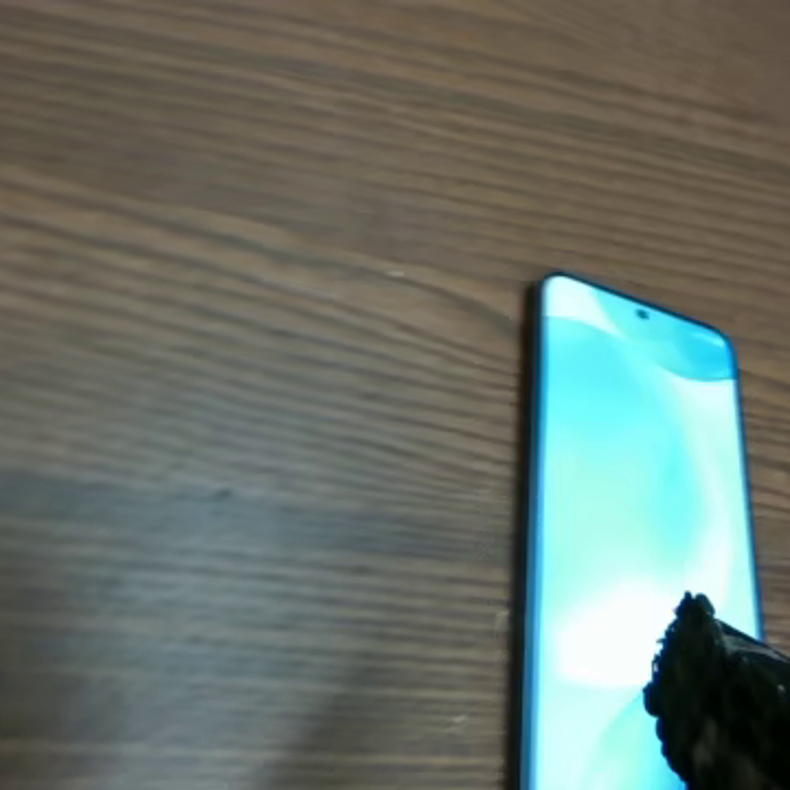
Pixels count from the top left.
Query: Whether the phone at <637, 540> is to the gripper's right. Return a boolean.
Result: True
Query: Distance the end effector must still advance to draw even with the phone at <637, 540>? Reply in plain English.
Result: 0.084 m or so.
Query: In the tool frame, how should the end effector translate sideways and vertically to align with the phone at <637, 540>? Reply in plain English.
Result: Go 0.082 m to the right and 0.046 m down.
